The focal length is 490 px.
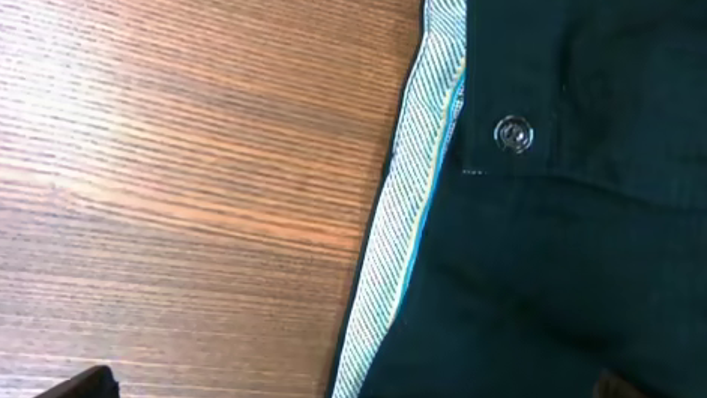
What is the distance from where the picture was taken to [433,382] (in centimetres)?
21.0

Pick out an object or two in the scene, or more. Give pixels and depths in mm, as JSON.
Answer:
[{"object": "small silver metal button", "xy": [514, 134], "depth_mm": 198}, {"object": "bare brown wooden table", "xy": [104, 143], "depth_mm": 182}]

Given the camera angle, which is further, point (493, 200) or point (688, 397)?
point (688, 397)

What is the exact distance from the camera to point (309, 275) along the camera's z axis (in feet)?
0.652

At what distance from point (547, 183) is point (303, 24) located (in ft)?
0.396

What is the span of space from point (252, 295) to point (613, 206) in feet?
0.535

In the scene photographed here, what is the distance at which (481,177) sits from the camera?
0.669 feet

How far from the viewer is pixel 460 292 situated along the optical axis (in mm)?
209

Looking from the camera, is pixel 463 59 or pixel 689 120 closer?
pixel 463 59

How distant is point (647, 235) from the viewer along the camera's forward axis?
0.223 m

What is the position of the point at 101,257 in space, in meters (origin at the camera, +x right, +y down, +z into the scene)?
(-0.096, 0.022, 0.185)

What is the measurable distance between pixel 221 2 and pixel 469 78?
0.325 feet

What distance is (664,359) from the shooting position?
23.2cm

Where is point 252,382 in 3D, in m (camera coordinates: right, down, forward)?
(-0.042, 0.076, 0.199)

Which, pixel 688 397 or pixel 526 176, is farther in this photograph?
pixel 688 397

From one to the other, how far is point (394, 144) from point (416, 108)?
1.7 centimetres

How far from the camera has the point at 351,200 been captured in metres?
0.199

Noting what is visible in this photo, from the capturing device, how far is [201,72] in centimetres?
18.6
